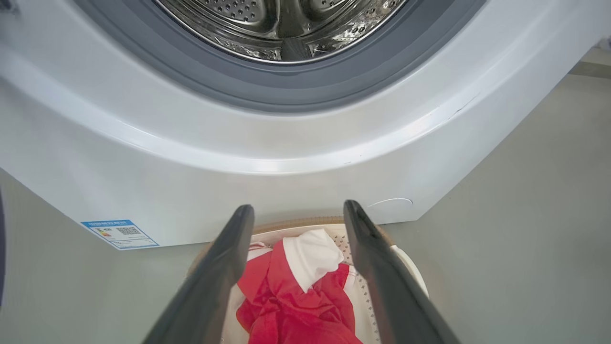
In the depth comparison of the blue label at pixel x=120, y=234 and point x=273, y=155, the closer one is point x=273, y=155.
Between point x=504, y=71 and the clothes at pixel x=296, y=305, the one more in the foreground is point x=504, y=71.
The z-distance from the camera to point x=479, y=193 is 58 cm.
